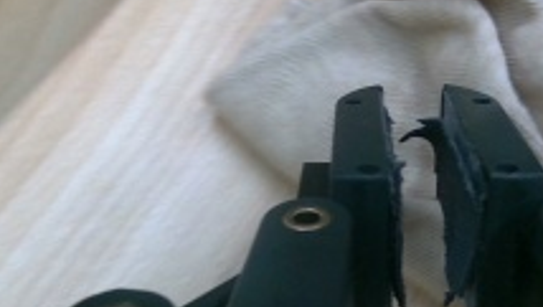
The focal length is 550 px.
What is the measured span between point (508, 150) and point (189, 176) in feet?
0.290

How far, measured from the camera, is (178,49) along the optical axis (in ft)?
0.545

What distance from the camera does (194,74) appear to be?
16.1 cm

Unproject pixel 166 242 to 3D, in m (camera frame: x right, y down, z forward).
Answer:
(-0.024, 0.021, 0.138)

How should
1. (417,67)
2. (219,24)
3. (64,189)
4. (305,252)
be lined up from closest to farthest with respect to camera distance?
(305,252), (417,67), (64,189), (219,24)

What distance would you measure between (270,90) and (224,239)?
1.49 inches

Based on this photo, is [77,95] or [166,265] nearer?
[166,265]

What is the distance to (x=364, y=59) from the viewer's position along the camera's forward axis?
13.0 cm

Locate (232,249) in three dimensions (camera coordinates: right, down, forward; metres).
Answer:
(-0.009, 0.023, 0.136)

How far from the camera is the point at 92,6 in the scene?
0.577ft

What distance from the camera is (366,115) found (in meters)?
0.095

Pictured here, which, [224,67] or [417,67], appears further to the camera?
[224,67]

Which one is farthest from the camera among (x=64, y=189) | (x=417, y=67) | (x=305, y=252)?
(x=64, y=189)

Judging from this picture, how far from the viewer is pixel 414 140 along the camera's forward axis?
0.392 ft

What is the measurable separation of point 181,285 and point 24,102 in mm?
69

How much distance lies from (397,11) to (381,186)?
0.065 metres

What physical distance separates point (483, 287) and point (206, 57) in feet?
0.361

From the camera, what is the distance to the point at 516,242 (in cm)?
7.4

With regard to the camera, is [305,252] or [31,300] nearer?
[305,252]

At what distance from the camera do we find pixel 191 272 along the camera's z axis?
134 millimetres

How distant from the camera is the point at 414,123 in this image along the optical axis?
123 millimetres

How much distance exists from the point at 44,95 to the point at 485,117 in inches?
4.77

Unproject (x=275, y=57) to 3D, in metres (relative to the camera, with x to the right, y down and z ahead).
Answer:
(0.001, -0.024, 0.140)
